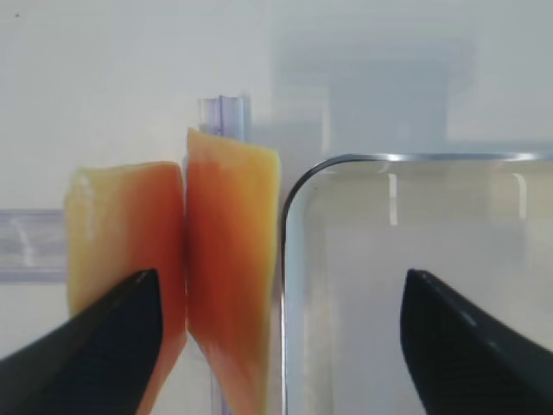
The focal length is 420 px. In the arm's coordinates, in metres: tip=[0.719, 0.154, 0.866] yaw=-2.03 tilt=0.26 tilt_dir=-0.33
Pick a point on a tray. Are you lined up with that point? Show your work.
Tray: at (298, 185)
Spot straight below the gripper: (281, 286)
Error right in the image: about 0.007 m
Error up in the image: about 0.021 m
Image right, in the arm's axes = (cos(yaw), sin(yaw)) = (cos(-2.03), sin(-2.03)) = (-0.443, -0.896)
Image up, in the arm's axes = (-sin(yaw), cos(yaw)) = (0.896, -0.443)
Move = error right * image right + error up * image up = 0.007 * (-0.443, -0.896) + 0.021 * (0.896, -0.443) = (0.016, -0.016) m
Target = tip + move = (0.719, 0.154) + (0.016, -0.016) = (0.735, 0.138) m
Distance to move = sqrt(0.016^2 + (-0.016)^2) = 0.023 m
Lined up (within 0.02 m)? 0.023 >= 0.02, so no
